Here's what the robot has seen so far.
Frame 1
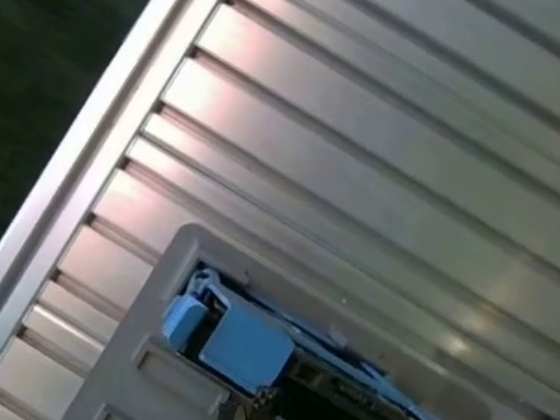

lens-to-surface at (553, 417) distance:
38.3 centimeters
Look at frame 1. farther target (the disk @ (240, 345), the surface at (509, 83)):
the surface at (509, 83)
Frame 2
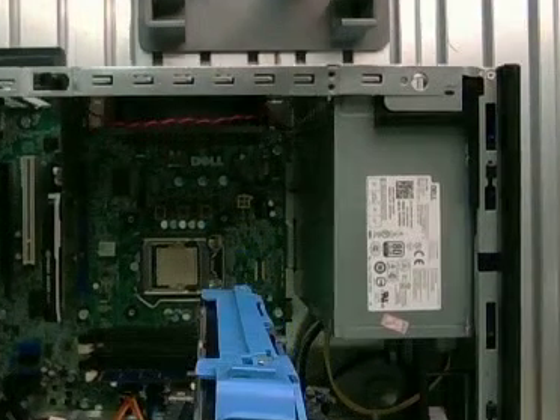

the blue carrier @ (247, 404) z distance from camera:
13.1 centimeters
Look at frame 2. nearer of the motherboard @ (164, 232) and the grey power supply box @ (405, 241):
the grey power supply box
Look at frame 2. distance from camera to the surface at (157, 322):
47.3 centimeters
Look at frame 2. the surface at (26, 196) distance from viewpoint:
44.6 centimeters
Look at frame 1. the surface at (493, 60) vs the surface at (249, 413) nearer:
the surface at (249, 413)
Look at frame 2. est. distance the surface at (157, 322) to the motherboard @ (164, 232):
7.3 centimeters
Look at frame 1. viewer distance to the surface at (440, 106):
37.4 centimeters
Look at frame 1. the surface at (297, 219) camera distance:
36.4 centimeters
